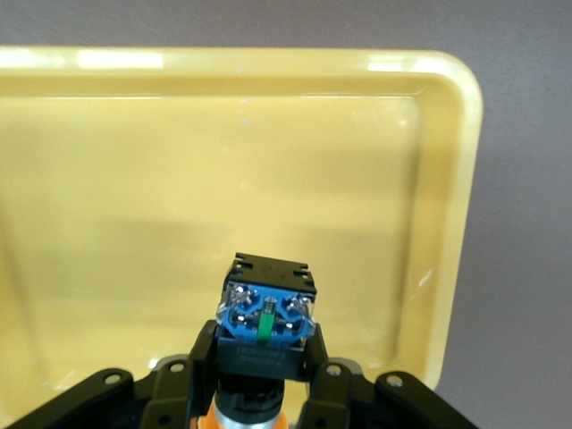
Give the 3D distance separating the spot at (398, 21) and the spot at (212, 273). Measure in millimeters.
The distance is about 206 millimeters.
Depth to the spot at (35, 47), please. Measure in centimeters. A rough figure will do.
Around 17 centimeters.
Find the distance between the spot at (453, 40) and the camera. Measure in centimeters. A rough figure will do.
22 centimeters, roughly.
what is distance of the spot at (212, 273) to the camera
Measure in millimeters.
Looks like 248 millimeters.
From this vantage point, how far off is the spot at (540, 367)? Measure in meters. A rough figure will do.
The camera is 0.31 meters from the spot at (540, 367).
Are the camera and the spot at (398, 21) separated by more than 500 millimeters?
No
